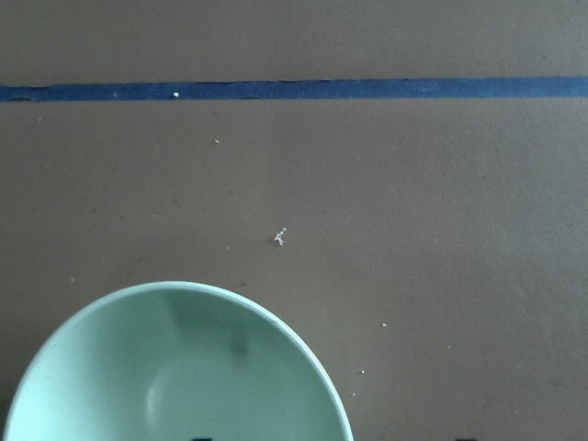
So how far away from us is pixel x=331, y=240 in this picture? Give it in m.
0.207 m
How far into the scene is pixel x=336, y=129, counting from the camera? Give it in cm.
21.1 cm
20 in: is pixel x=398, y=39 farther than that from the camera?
No
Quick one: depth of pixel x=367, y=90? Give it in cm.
21.0 cm
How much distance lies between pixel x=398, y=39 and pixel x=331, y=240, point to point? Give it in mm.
105 mm
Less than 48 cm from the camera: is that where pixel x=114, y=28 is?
Yes
